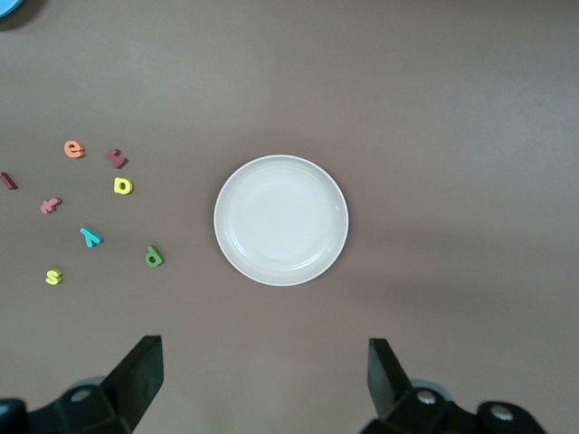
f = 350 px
Estimate depth: the beige plate at x=280, y=220. I need it in mm. Digits only. 536
Figure out whether point x=66, y=296 or point x=317, y=130 is nearer the camera. point x=317, y=130
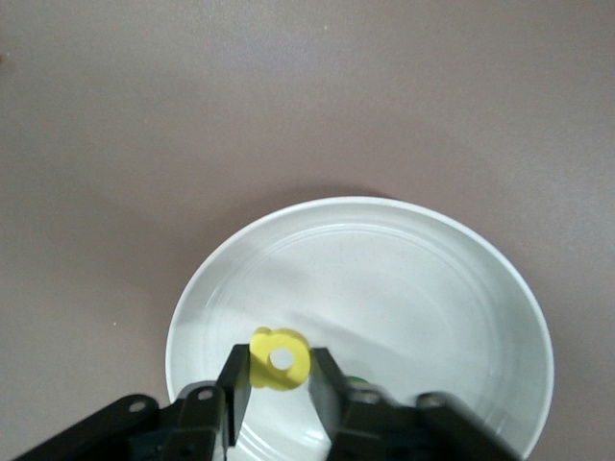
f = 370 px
Estimate depth: the plate at x=385, y=278. I need it in mm. Digits only. 198
Figure out whether point x=29, y=280 or point x=327, y=251 is nearer the camera. point x=327, y=251
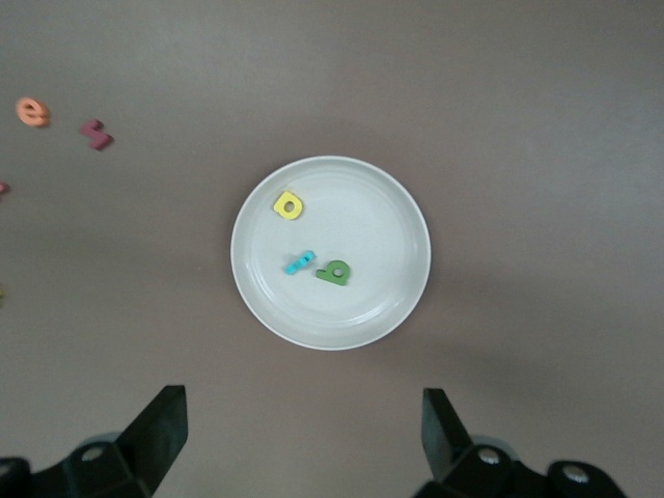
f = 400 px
Estimate depth: point x=89, y=379. I need it in mm. Digits only. 478
Figure out whether the beige plate at x=364, y=218 or point x=34, y=336 is nearer the camera. beige plate at x=364, y=218
